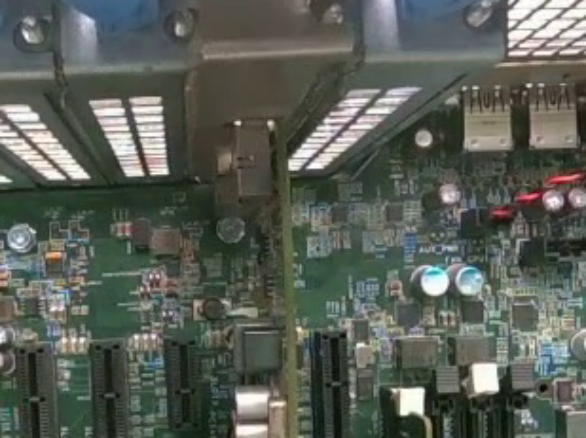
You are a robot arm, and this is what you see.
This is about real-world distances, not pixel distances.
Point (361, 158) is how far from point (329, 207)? 1.0 inches
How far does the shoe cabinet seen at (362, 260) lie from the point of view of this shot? not in view
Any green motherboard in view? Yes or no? yes
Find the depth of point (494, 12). 4.3 inches
